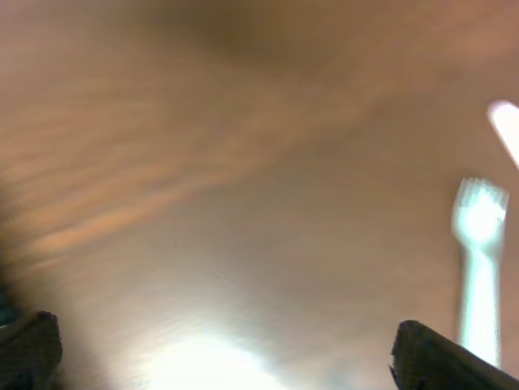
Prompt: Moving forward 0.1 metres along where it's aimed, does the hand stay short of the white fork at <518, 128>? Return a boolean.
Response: True

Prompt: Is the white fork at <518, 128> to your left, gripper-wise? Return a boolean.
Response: False

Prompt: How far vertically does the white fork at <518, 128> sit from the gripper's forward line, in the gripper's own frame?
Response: Up by 0.004 metres.

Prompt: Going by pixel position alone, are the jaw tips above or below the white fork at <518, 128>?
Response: Below.

